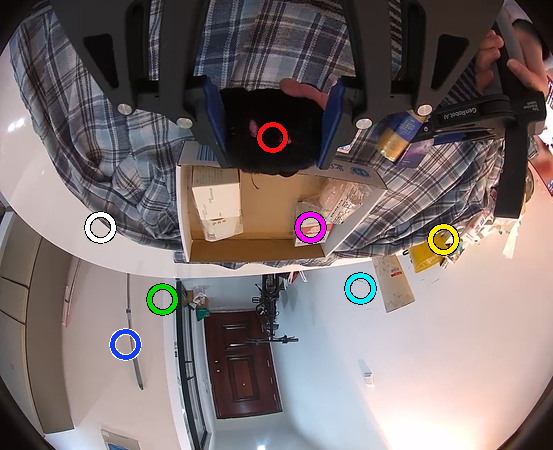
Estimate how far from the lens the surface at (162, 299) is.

About 1246 millimeters from the camera.

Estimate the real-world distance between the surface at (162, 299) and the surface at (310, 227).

~1372 millimeters

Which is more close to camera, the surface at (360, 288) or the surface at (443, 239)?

Pretty sure it's the surface at (443, 239).

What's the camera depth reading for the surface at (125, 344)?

Approximately 962 millimeters.

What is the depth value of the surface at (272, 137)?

96 millimeters from the camera.

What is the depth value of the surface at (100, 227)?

Looks like 271 millimeters.

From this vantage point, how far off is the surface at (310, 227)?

316 millimeters from the camera.

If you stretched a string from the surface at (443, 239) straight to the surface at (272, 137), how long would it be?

Just about 576 millimeters.

